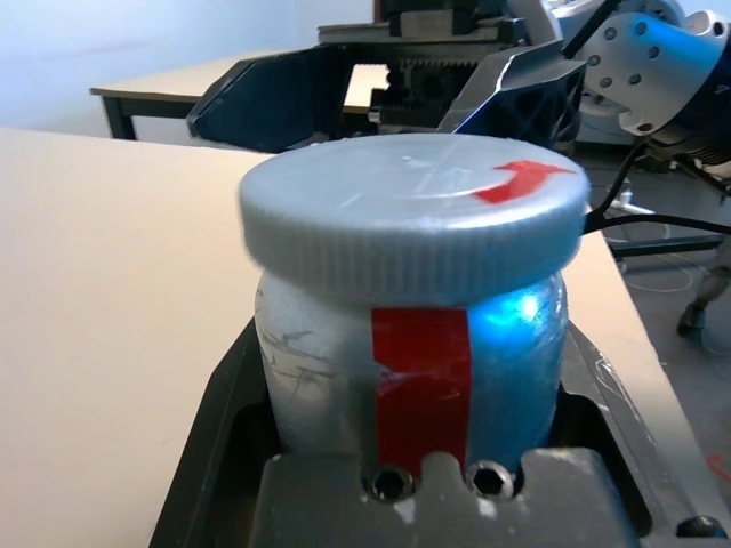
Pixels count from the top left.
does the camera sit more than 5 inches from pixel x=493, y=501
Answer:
no
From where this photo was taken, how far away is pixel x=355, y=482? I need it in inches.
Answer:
2.7 inches
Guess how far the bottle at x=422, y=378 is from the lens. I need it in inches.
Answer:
2.9 inches
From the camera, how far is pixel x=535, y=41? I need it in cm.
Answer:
16.7 centimetres
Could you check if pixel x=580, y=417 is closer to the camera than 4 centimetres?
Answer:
no
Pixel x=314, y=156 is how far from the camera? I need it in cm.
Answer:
9.8 centimetres
